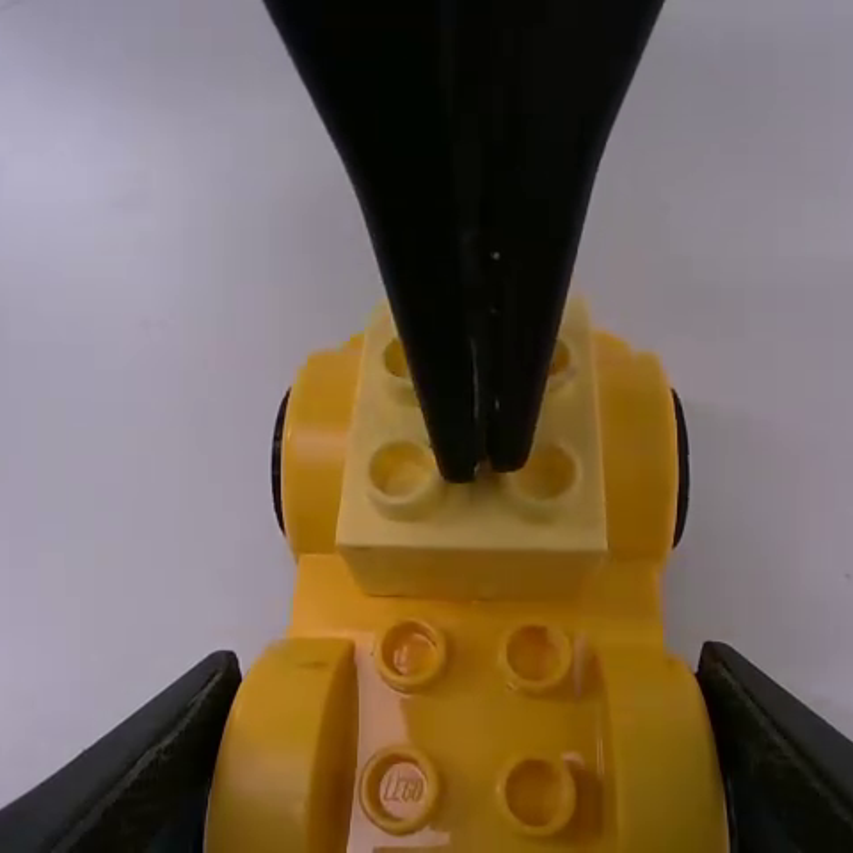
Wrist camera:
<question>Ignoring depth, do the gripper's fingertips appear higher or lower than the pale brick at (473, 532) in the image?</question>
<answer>Lower.</answer>
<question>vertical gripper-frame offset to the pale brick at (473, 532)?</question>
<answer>Up: 2.6 centimeters.</answer>
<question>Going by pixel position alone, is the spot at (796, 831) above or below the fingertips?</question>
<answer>Below.</answer>
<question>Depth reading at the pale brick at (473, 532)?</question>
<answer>8.2 centimeters.</answer>
